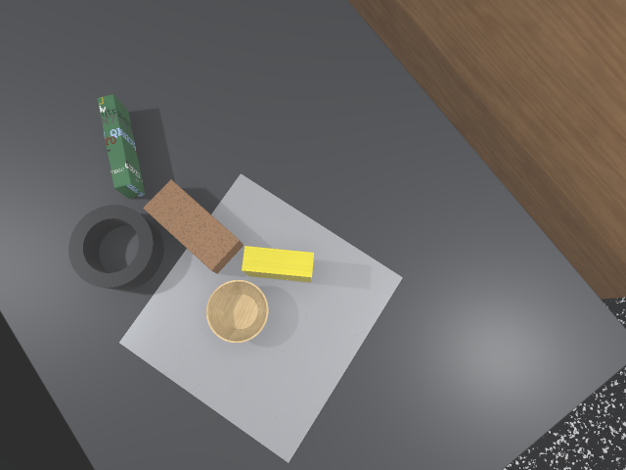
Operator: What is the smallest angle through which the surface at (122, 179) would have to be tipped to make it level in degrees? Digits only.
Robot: 1
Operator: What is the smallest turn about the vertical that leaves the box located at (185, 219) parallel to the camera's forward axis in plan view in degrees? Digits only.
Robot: 50
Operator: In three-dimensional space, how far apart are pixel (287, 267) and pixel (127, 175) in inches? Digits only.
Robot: 10.2
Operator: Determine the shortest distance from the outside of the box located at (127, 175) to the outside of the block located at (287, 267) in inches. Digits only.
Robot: 7.3
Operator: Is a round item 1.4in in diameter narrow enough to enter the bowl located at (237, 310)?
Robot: Yes
